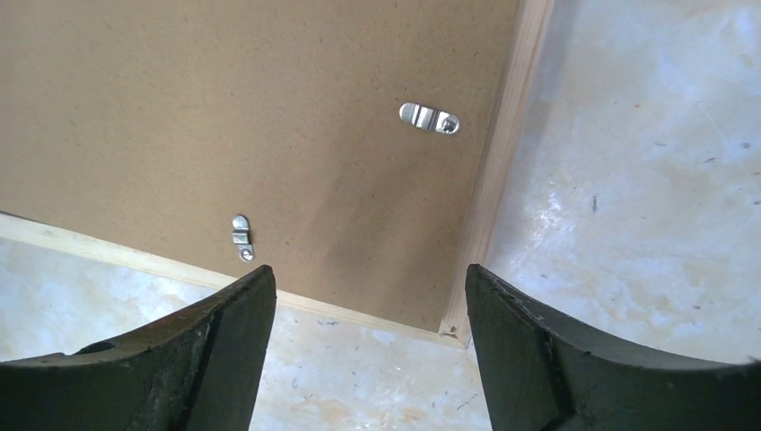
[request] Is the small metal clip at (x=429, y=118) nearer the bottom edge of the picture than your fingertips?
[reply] No
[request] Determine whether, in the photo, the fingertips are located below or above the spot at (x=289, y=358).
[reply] Above
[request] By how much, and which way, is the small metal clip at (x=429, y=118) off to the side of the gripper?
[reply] Right: 2.3 centimetres
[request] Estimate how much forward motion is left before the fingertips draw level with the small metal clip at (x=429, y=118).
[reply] 4.5 centimetres
